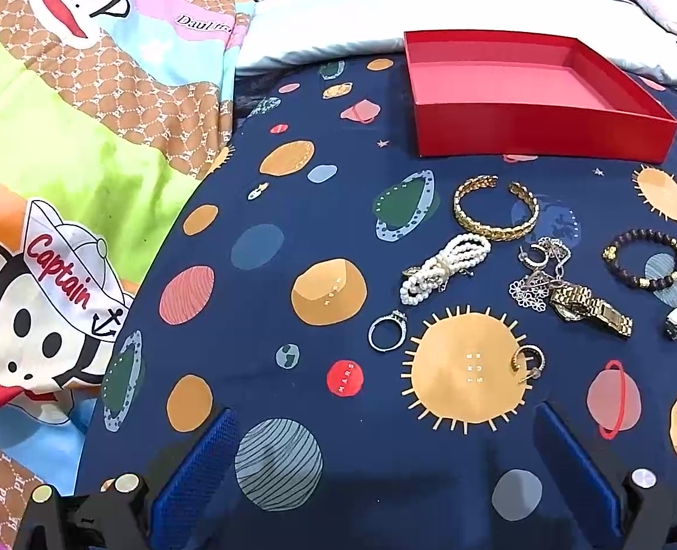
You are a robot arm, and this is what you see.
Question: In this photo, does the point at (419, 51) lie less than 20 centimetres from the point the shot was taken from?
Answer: No.

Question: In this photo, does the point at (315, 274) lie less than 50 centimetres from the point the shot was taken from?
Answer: Yes.

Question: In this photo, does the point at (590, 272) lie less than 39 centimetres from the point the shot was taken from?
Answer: Yes.

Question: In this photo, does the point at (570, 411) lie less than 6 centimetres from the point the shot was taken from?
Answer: No.

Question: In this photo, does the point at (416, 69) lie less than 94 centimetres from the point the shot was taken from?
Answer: Yes.

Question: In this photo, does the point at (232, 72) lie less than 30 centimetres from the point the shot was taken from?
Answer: No.

